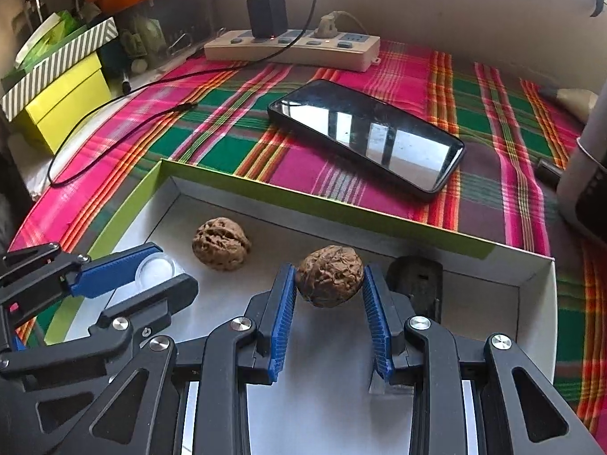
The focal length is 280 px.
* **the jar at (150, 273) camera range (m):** 0.119
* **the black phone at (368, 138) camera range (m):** 0.198
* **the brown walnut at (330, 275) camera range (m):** 0.107
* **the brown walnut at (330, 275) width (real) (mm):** 30
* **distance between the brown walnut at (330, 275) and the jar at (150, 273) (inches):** 3.7
